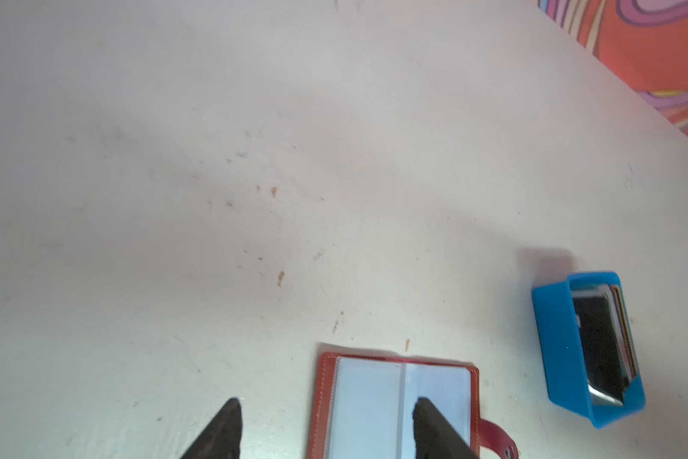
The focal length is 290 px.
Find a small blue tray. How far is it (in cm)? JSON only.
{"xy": [554, 339], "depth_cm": 28.8}
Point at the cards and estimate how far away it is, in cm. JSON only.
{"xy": [599, 339], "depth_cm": 28.0}
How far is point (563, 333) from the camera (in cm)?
27.9
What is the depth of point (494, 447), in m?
0.24
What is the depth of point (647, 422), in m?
0.35
